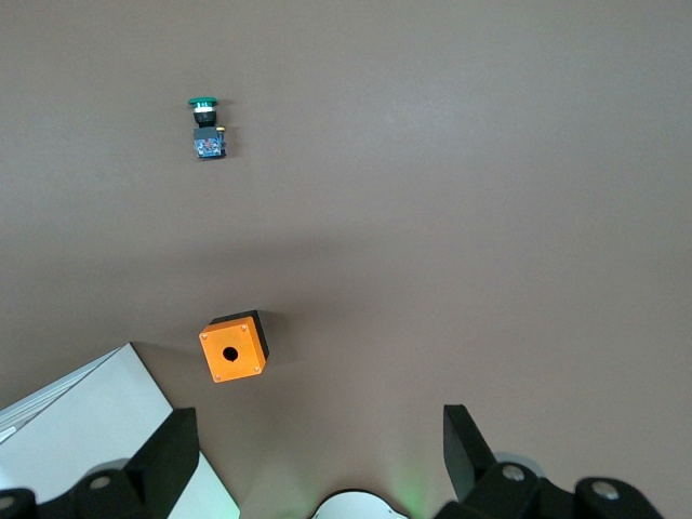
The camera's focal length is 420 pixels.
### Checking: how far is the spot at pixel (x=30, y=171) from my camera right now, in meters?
0.606 m.

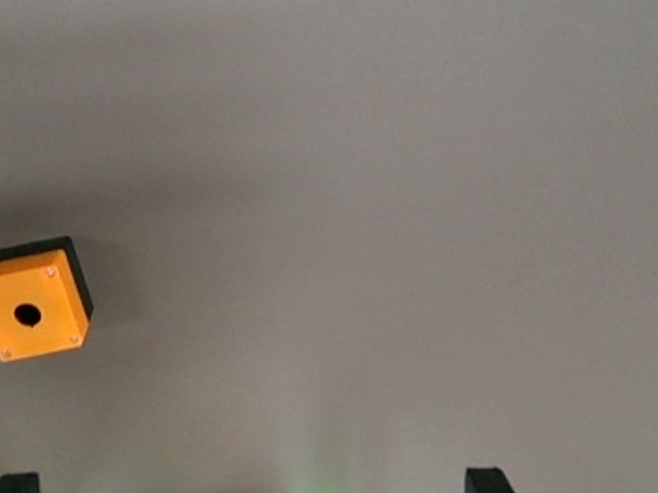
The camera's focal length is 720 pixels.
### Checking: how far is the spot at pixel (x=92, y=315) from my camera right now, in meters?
0.669 m.

